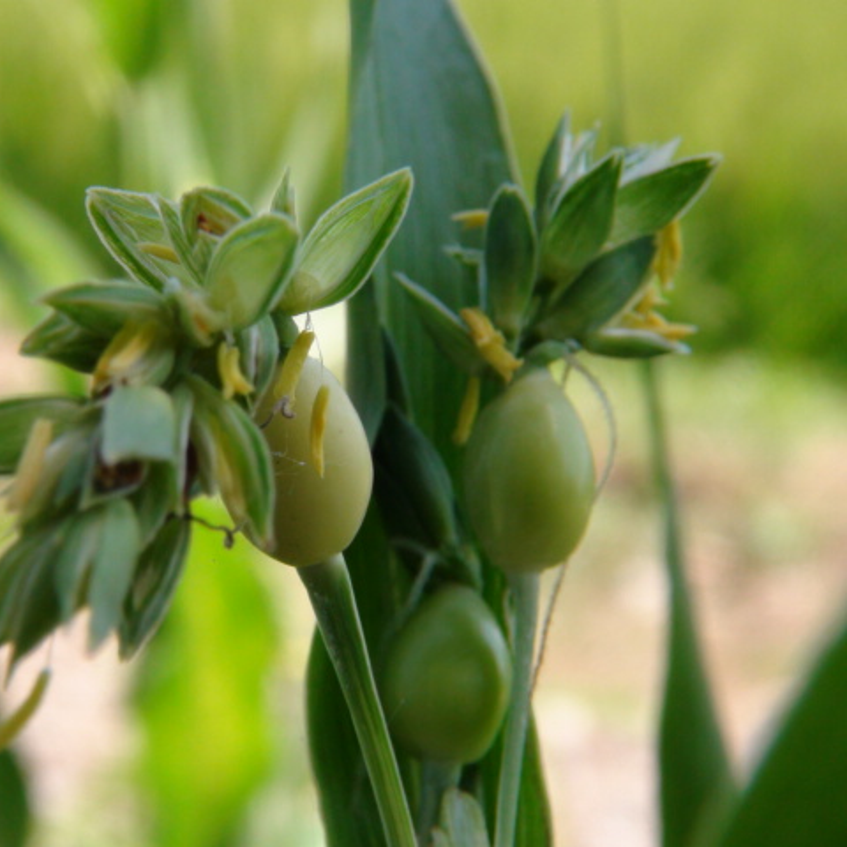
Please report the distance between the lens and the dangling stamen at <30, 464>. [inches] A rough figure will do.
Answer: 3 in
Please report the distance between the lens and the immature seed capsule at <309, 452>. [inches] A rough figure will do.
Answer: 4 in
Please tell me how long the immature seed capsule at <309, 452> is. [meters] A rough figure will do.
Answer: 0.01 m
